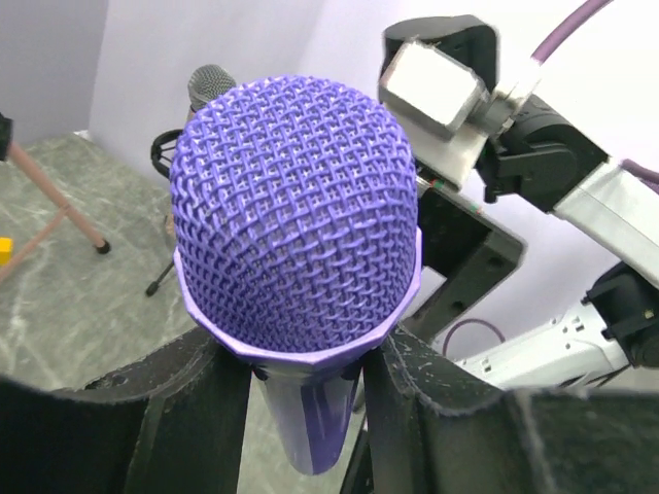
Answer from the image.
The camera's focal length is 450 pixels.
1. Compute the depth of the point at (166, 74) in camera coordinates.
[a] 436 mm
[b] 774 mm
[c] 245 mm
[b]
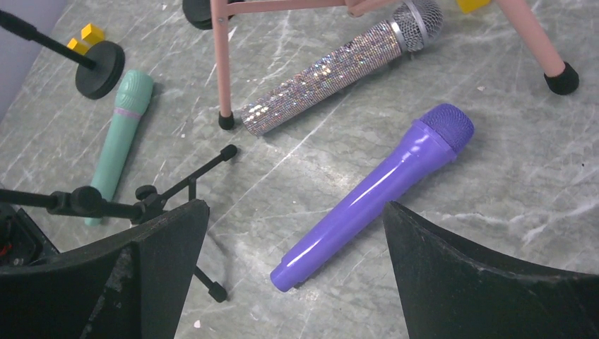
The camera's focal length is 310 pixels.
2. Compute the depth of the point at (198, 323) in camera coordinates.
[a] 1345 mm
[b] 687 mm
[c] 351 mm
[c]
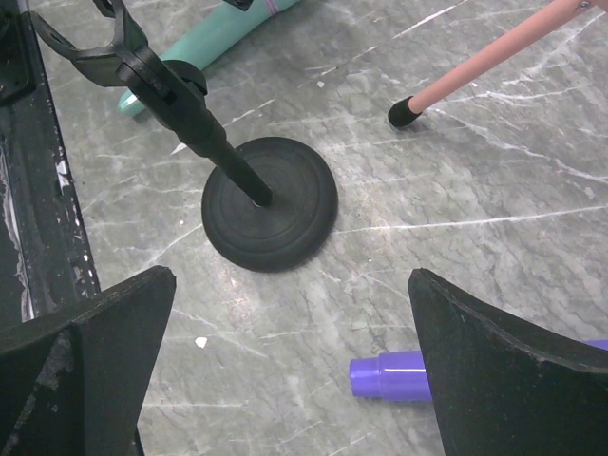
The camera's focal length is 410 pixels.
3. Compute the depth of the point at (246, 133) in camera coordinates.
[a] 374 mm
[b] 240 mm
[a]
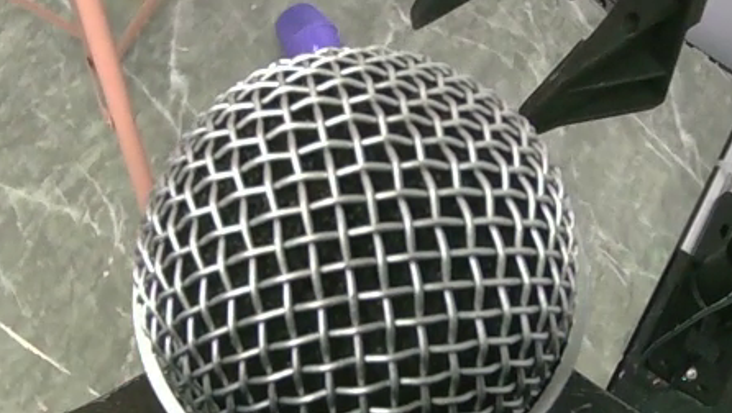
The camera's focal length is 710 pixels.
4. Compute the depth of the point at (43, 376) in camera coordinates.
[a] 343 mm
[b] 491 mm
[b]
